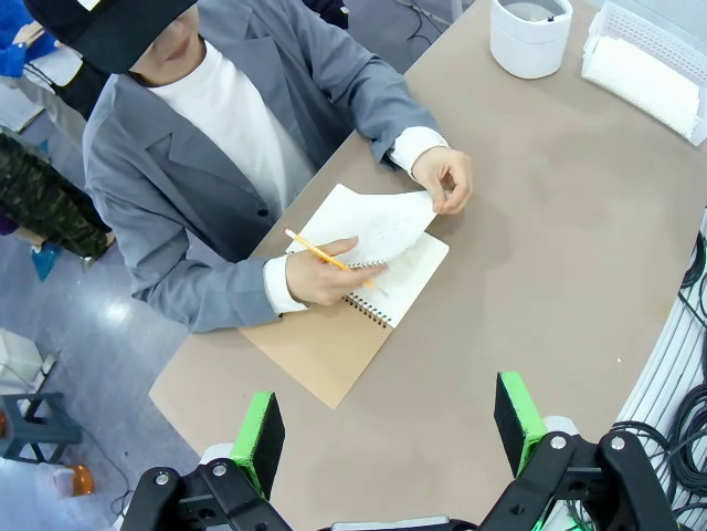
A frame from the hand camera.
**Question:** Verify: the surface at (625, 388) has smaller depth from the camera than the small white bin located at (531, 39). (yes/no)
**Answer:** yes

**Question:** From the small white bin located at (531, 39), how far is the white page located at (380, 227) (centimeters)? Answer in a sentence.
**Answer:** Between the small white bin located at (531, 39) and the white page located at (380, 227), the distance is 40.4 centimeters.

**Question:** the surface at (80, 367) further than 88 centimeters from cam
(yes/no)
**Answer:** yes

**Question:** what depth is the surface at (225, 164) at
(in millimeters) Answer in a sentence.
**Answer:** In camera coordinates, the surface at (225, 164) has a depth of 559 millimeters.

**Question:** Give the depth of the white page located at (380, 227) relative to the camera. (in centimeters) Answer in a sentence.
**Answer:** The distance from the camera to the white page located at (380, 227) is 58.7 centimeters.

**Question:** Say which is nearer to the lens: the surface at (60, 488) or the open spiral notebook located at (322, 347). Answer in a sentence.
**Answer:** Looking at the surface at (60, 488) and the open spiral notebook located at (322, 347), what sits nearer the lens is the open spiral notebook located at (322, 347).

